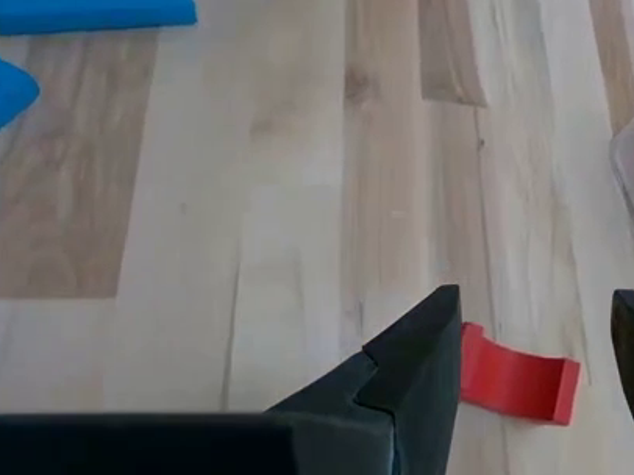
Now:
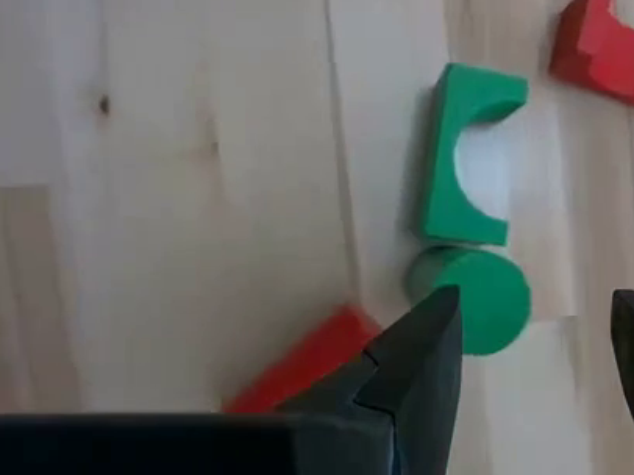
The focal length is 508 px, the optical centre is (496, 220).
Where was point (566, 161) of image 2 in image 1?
hidden
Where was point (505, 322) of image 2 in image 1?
out of view
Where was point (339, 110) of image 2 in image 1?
hidden
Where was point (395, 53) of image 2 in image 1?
[287, 371]
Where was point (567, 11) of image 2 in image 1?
hidden
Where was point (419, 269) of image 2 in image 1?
out of view
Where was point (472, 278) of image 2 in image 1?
out of view
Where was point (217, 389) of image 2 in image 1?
out of view
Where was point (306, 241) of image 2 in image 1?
out of view
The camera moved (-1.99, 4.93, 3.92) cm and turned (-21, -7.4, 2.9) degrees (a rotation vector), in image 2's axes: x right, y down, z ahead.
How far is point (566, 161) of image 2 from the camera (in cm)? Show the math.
Same point in image 1: hidden, so can't triangulate
Depth by eye ≈ 21.4 cm
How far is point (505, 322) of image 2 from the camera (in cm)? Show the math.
Same point in image 1: out of view, so can't triangulate
Depth by eye ≈ 14.4 cm
